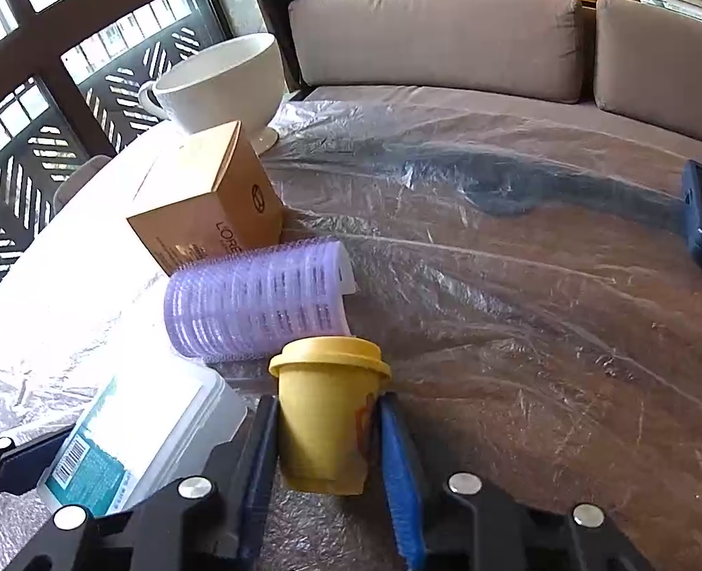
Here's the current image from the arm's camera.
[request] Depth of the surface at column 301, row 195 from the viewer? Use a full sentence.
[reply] The surface at column 301, row 195 is at a depth of 23.3 cm.
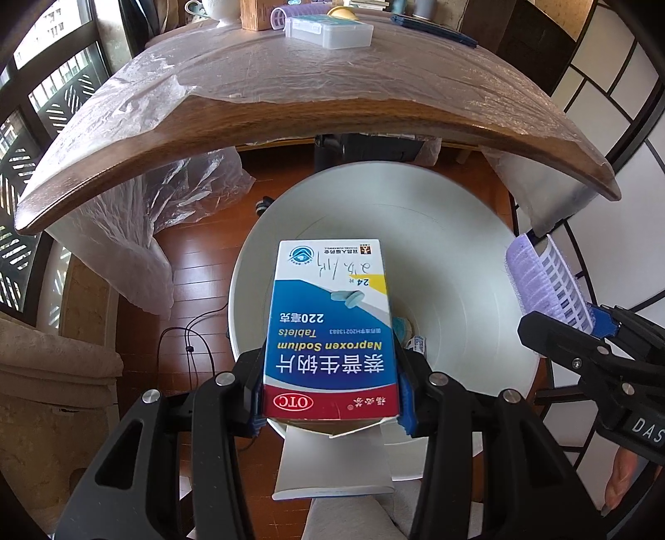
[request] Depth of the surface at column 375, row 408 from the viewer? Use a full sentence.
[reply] The surface at column 375, row 408 is at a depth of 7.3 cm.
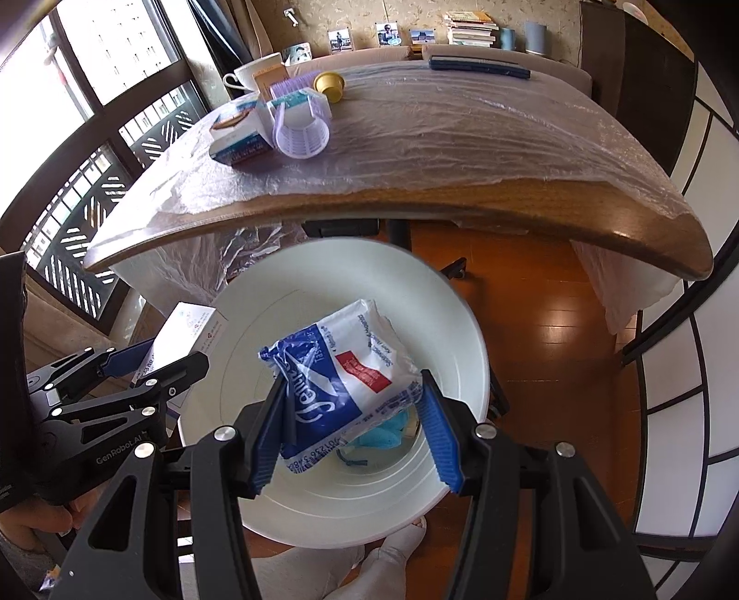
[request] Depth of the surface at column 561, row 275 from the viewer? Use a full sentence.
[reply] The surface at column 561, row 275 is at a depth of 98.0 cm.
